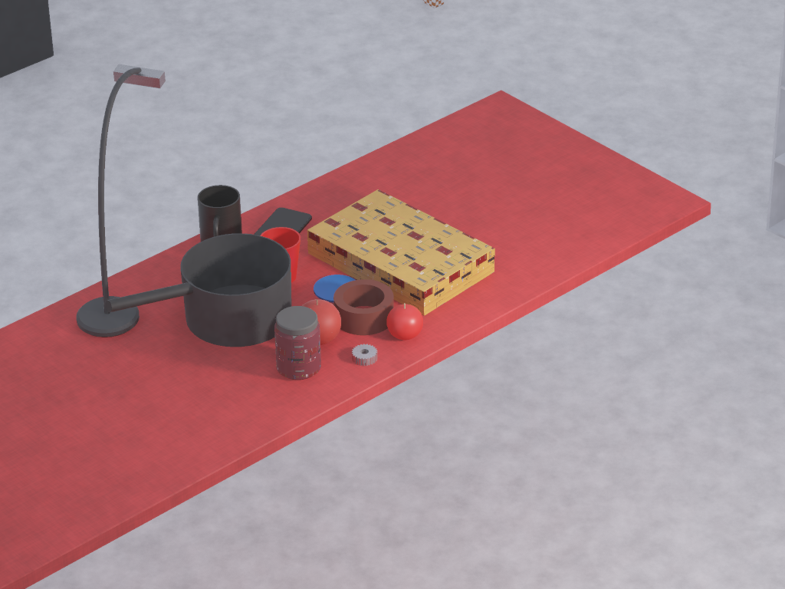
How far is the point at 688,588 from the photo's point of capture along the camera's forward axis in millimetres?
5296

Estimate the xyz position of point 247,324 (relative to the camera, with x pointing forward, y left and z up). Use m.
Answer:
(4.526, 0.259, -0.054)

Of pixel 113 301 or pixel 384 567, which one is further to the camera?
pixel 384 567

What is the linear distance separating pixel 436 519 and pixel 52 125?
6.441 feet

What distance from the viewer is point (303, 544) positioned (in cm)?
543.1

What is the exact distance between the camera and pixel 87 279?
20.556ft

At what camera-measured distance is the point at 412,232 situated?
4749 millimetres

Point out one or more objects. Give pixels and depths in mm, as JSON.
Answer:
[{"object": "jar", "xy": [297, 343], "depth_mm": 4415}, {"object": "gear", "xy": [364, 354], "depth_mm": 4501}]

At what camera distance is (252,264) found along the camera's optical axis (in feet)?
15.347

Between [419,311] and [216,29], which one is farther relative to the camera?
[216,29]

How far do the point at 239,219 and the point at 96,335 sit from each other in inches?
15.11

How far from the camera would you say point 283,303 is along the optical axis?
179.38 inches

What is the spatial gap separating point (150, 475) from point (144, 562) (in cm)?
117.1

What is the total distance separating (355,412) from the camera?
580.6 cm

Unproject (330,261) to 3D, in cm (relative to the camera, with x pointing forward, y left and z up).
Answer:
(475.3, 11.6, 6.3)

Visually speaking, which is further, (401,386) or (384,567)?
(401,386)

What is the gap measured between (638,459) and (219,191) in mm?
1347

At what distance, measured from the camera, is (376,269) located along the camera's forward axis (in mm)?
4664
